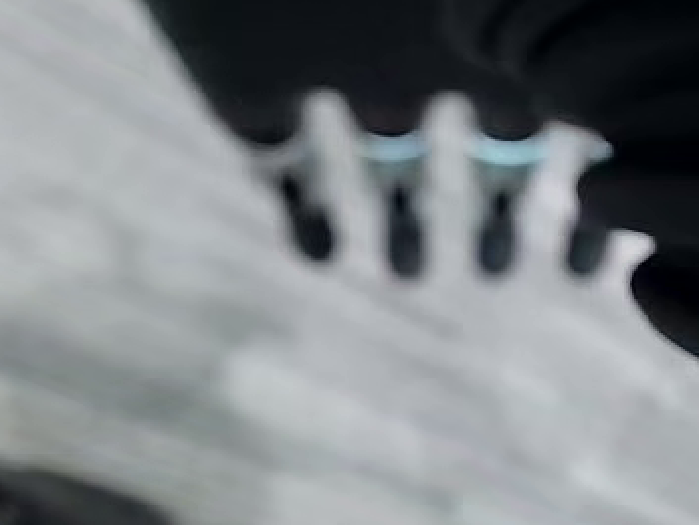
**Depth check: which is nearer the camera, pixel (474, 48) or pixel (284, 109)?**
Pixel (474, 48).

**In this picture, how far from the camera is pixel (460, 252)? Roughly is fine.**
~20 inches.

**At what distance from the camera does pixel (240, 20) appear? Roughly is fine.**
~4 inches.

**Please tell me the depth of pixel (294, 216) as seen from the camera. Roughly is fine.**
~6 inches.

